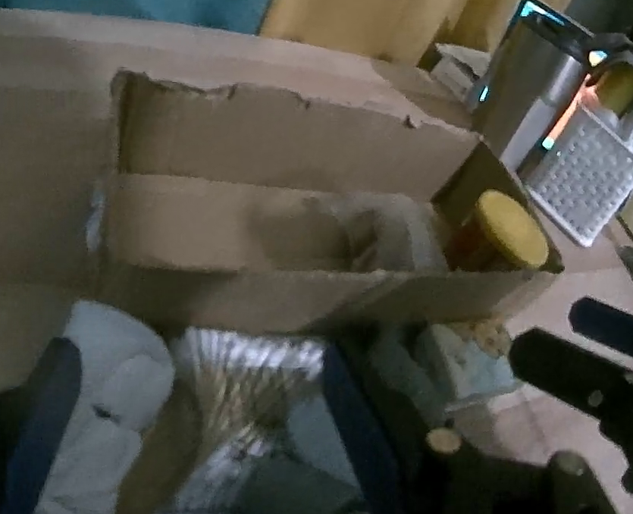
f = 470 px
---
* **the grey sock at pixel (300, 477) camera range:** 0.150m
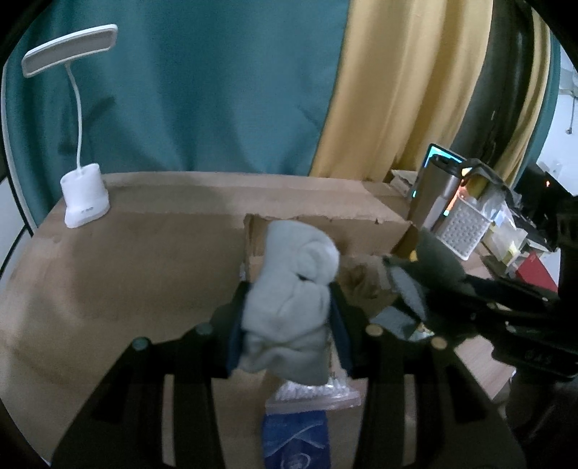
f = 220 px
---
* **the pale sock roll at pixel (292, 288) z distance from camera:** 0.104m
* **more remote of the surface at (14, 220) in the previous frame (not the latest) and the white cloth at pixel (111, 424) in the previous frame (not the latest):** the surface at (14, 220) in the previous frame (not the latest)
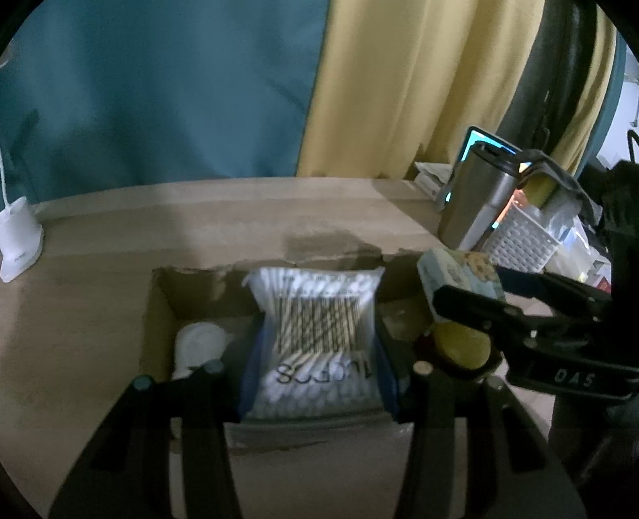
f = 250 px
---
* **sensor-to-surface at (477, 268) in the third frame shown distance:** 0.148m
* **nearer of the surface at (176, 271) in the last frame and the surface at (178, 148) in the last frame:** the surface at (176, 271) in the last frame
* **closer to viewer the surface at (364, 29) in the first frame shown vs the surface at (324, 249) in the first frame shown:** the surface at (324, 249) in the first frame shown
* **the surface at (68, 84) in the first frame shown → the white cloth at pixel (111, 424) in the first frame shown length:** 0.271m
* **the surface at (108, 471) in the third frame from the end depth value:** 0.133m
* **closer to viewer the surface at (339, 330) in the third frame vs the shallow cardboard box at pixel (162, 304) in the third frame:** the surface at (339, 330) in the third frame
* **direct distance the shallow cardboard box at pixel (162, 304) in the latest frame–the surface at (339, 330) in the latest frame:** 0.135m
